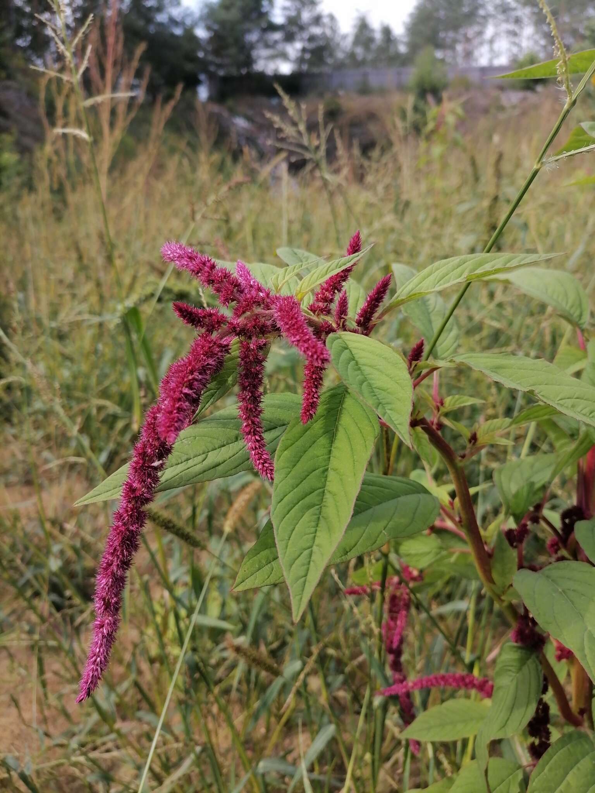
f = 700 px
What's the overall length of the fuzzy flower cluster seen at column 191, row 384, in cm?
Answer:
Around 26.8 centimeters
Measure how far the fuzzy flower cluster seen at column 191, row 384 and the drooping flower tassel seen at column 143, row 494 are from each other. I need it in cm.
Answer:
Around 5.9 centimeters
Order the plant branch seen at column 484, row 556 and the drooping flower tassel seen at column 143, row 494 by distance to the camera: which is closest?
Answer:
The drooping flower tassel
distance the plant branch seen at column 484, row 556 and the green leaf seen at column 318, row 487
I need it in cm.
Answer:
Around 19.9 centimeters
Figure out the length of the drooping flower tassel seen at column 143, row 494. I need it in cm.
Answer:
Around 18.7 centimeters
